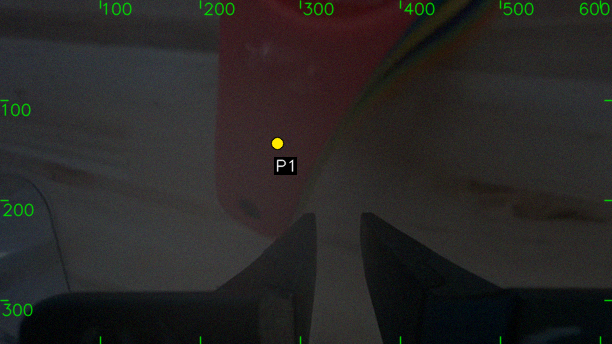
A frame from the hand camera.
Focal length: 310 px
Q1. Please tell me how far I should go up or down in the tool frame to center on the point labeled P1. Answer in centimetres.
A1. Up: 3.2 cm.

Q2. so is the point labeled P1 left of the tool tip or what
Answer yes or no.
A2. Yes.

